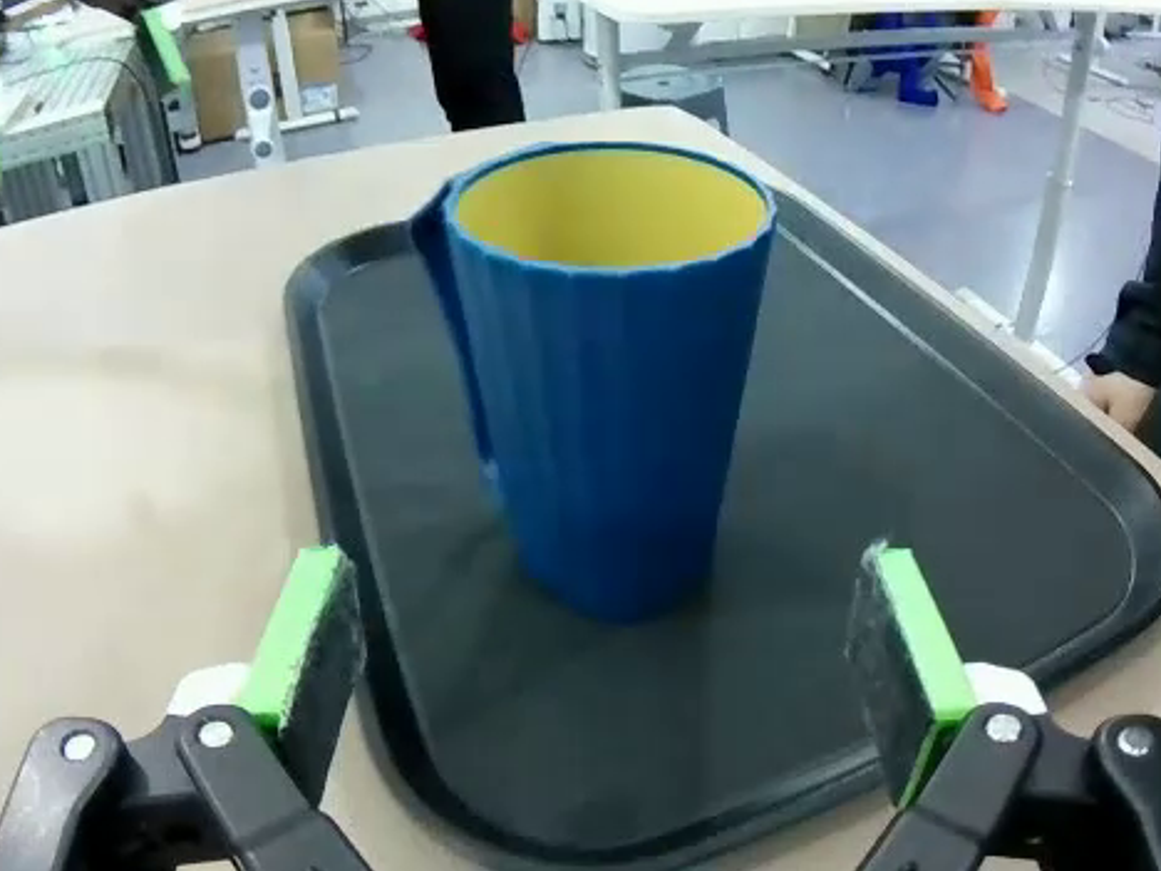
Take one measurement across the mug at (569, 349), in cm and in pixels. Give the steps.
Real size ≈ 12.7 cm
Edges: (528, 569), (608, 145)
Apparent size = √((608 - 528)² + (569 - 145)²) = 431 px
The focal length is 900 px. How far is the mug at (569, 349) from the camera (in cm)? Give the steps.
Depth = focal length × real size / apparent size = 900 × 12.7 / 431 = 26.5 cm
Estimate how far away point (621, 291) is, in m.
0.20
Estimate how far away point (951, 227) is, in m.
2.47
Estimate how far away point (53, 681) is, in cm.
22.5
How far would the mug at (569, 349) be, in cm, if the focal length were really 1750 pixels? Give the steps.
Depth = focal length × real size / apparent size = 1750 × 12.7 / 431 = 51.6 cm
